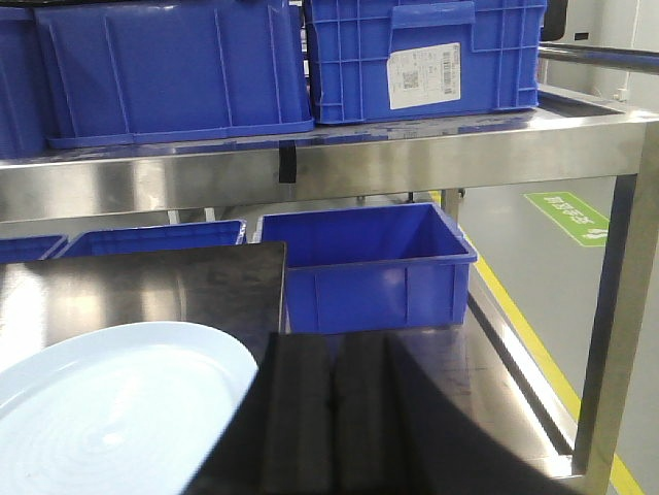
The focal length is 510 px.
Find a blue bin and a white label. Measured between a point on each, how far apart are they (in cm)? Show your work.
Blue bin: at (179, 69), depth ≈ 66.5 cm
White label: at (422, 74), depth ≈ 69.7 cm
Gap in the image plane ≈ 31.7 cm
Depth gap = 69.7 − 66.5 = 3.2 cm
Total distance = √(gap in the image plane² + depth gap²) = √(31.7² + 3.2²) = 31.9 cm
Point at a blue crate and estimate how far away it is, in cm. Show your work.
Location: (355, 36)
Edges: (309, 61), (536, 61)
Apparent size = 536 − 309 = 227 px
Actual size ≈ 30.5 cm
Depth = focal length × actual size ÷ apparent size = 510 × 30.5 ÷ 227 = 68.5 cm
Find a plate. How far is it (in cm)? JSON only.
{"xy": [119, 409], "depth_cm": 31.7}
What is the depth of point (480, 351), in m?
1.037
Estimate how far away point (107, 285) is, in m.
0.489
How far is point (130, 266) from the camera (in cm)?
52.3
